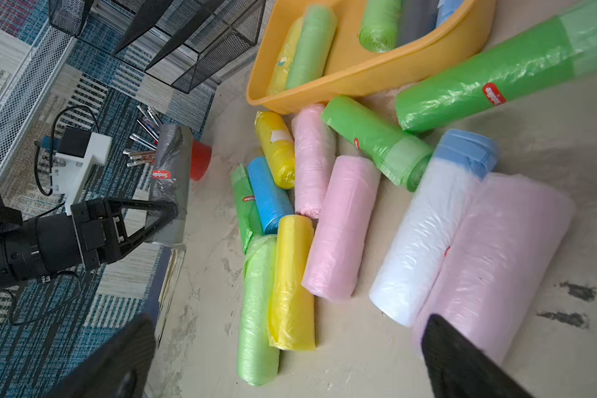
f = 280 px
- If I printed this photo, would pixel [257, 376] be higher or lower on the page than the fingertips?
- Lower
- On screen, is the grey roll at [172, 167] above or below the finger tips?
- Above
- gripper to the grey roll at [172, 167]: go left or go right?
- Left
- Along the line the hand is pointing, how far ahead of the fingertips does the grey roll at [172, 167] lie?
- 250 mm
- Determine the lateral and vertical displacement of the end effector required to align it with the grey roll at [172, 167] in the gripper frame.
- Left 148 mm, then down 63 mm
